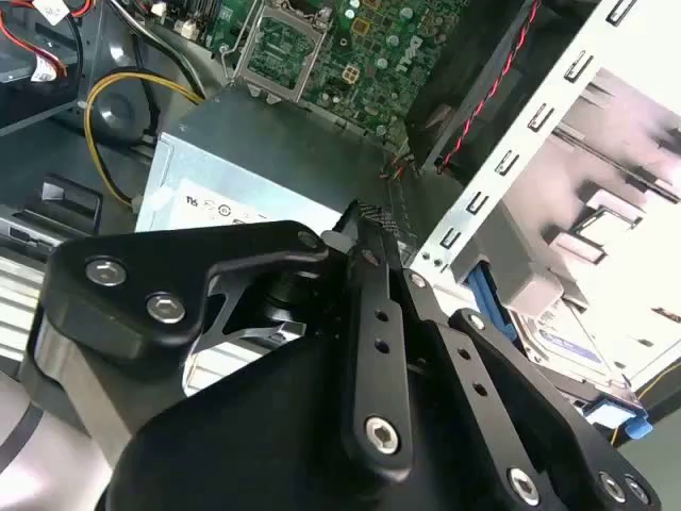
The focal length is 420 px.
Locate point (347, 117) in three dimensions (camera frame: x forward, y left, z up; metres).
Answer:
(0.330, -0.007, 0.106)

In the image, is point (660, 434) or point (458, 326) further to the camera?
point (660, 434)

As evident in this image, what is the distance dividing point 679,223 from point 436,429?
0.43 m

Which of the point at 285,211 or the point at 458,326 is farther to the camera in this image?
the point at 285,211

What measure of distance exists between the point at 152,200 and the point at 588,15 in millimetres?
208

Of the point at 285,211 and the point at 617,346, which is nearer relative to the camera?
the point at 285,211

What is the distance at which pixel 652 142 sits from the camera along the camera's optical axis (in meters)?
0.34

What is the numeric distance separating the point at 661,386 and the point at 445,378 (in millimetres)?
2073

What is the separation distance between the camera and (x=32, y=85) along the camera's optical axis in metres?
0.27

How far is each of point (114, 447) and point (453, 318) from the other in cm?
8.7

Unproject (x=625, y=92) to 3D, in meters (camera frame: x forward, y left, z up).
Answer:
(0.322, -0.221, 0.125)

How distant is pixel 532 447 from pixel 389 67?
0.922ft

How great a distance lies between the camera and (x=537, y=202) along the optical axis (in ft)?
1.22

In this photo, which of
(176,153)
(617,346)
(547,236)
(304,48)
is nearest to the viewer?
(176,153)

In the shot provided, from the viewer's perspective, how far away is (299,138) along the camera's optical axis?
0.902 feet

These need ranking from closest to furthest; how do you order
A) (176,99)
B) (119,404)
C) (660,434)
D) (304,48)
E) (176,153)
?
(119,404) → (176,153) → (304,48) → (176,99) → (660,434)

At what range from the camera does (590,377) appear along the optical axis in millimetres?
290

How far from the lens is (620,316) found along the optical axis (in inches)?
17.68

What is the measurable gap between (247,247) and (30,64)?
263 millimetres

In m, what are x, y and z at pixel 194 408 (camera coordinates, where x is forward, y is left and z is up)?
(0.062, 0.021, -0.023)

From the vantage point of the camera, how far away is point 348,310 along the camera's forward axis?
9.5 cm

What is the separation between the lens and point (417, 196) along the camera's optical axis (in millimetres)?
255

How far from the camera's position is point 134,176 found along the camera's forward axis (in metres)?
0.34
